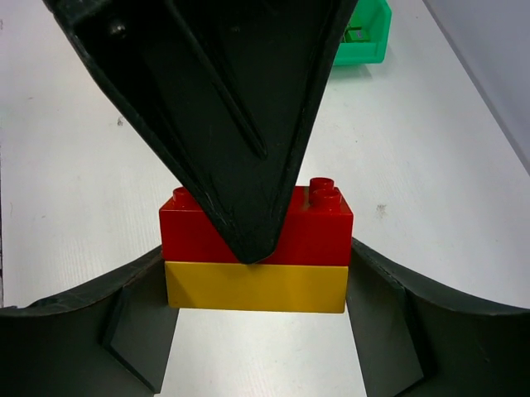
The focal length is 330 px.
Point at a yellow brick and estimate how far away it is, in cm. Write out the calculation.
Pixel: (197, 284)
Edges: (167, 284), (345, 290)
Apparent size = √((345 - 167)² + (290 - 284)²) = 178 px
Physical size ≈ 6.5 cm
Depth = focal length · physical size / apparent size = 330 · 6.5 / 178 = 12.1 cm
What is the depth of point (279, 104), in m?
0.082
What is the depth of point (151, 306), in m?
0.104
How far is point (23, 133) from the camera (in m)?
0.392
